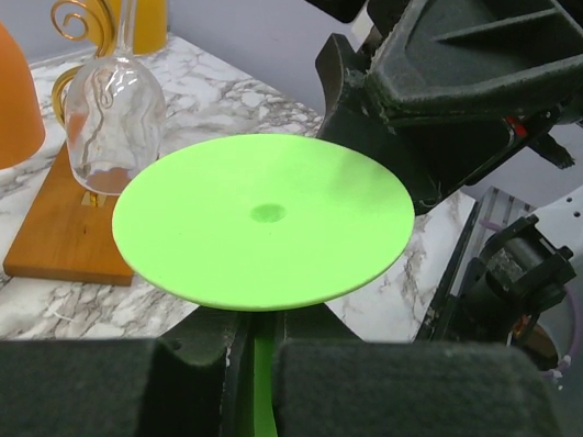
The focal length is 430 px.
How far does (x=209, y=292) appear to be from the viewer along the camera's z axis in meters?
0.087

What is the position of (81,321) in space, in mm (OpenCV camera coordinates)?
(-203, 99, 416)

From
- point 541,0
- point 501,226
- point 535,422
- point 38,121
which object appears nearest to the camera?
point 535,422

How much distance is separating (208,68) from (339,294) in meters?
0.825

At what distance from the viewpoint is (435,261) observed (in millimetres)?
604

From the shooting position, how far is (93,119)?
0.296 meters

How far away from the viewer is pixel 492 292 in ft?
1.620

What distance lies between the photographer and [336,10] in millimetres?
233

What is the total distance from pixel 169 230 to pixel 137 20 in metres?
0.386

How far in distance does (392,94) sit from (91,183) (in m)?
0.287

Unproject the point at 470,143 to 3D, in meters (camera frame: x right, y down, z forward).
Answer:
(0.072, -0.030, 0.172)

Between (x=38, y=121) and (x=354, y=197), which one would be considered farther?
(x=38, y=121)

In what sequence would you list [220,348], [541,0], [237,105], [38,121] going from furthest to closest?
[237,105]
[38,121]
[541,0]
[220,348]

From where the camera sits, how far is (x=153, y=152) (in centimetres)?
33.1

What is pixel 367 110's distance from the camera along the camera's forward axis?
183mm

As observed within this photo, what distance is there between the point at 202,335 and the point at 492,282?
48.3 centimetres

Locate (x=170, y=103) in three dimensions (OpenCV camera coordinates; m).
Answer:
(-0.202, -0.192, 0.713)

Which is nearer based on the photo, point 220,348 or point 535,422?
point 535,422

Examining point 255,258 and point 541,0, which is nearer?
point 255,258

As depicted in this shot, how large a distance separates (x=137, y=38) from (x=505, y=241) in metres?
0.438

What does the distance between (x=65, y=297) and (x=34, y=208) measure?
11.4cm

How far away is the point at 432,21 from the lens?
0.422 ft

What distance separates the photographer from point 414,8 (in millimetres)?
124
